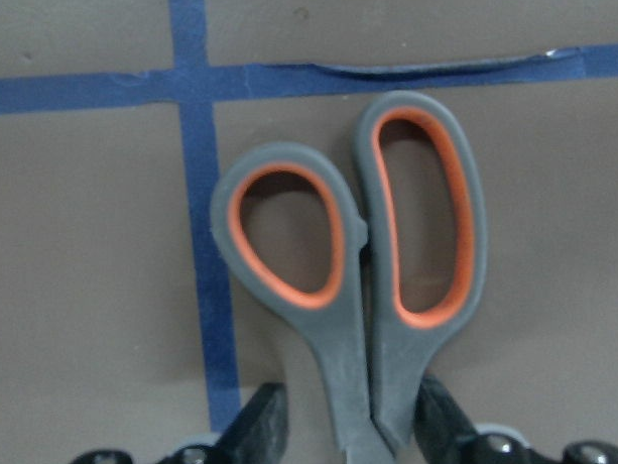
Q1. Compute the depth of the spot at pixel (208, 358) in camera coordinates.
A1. 14.4 cm

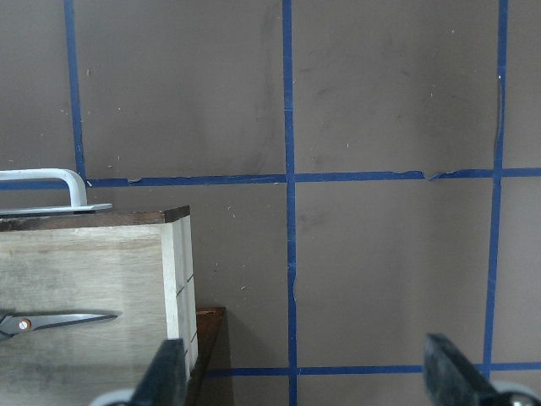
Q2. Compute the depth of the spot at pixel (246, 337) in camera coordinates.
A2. 47.5 cm

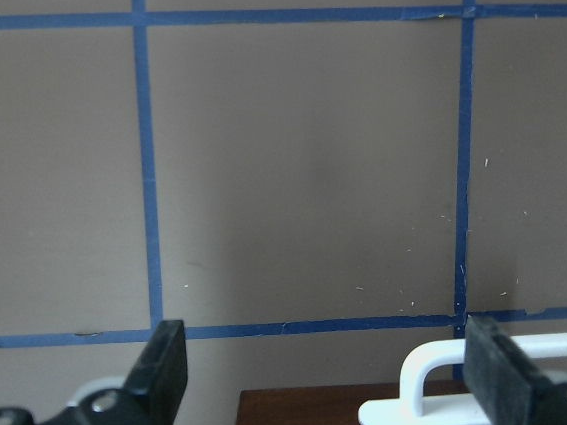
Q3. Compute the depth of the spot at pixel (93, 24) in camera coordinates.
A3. 33.8 cm

